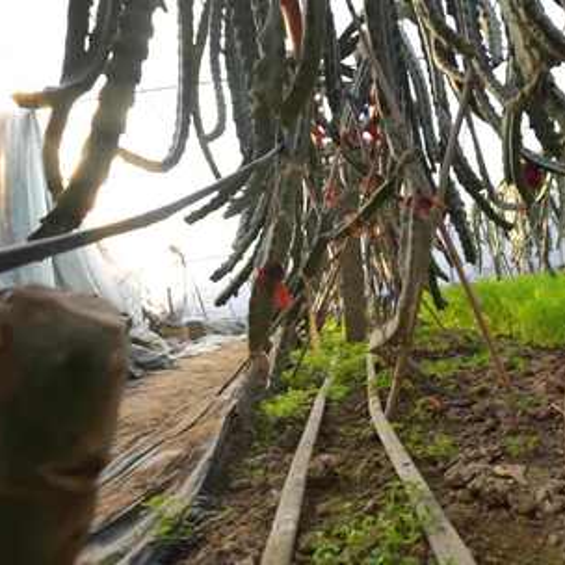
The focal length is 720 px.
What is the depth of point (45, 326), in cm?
63.2
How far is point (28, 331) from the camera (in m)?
0.631
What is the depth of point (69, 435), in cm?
63.0
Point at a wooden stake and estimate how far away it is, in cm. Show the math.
Location: (474, 305)
Edge pixels: (441, 223), (506, 385)
Size in pixels = √((506 − 441)² + (385 − 223)²) = 175 px
Physical size ≈ 48.3 cm
Depth = focal length × physical size ÷ size in pixels = 720 × 48.3 ÷ 175 = 198.7 cm
